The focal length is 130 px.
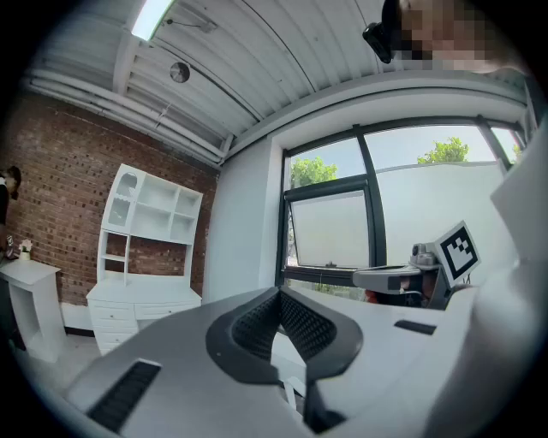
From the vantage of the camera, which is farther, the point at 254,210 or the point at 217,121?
the point at 217,121

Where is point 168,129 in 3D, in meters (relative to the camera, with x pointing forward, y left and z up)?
(1.082, 1.281, 1.101)

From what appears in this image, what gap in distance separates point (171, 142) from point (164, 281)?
68.34 inches

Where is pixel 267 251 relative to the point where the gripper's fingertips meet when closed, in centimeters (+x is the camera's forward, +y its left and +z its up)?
(108.0, 8.5, -22.1)

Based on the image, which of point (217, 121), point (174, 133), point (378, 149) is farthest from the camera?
point (217, 121)

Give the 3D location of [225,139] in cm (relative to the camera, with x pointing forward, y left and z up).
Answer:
(175.7, 78.4, 128.3)

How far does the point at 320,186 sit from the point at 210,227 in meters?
1.586

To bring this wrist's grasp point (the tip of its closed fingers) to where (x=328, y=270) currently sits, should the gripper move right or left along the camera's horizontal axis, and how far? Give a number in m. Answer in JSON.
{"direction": "right", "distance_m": 0.429}

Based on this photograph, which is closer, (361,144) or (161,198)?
(361,144)

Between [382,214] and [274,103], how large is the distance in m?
1.616

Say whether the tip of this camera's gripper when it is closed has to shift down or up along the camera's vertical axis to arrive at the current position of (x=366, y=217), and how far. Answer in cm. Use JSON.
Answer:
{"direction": "up", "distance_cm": 8.9}

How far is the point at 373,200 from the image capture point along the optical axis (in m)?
0.924

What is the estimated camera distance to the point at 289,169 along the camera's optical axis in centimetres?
155.4

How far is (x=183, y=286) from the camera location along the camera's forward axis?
1197 mm

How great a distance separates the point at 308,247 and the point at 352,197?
669mm

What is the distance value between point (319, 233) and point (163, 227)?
1.775 metres

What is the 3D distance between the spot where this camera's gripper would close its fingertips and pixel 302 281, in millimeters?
1344

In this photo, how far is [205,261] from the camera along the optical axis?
5.612 feet

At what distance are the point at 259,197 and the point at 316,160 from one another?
0.787 m

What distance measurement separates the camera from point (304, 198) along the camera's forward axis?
52.71 inches

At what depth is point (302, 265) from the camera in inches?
53.63

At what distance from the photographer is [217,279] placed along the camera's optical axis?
4.676ft

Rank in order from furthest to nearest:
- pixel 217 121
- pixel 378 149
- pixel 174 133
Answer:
1. pixel 217 121
2. pixel 174 133
3. pixel 378 149

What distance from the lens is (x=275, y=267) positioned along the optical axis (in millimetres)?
1264

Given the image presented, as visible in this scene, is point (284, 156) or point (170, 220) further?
point (284, 156)

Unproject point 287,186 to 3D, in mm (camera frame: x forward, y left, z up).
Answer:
(1484, -133, 408)

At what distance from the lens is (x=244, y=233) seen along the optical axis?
1.302 metres
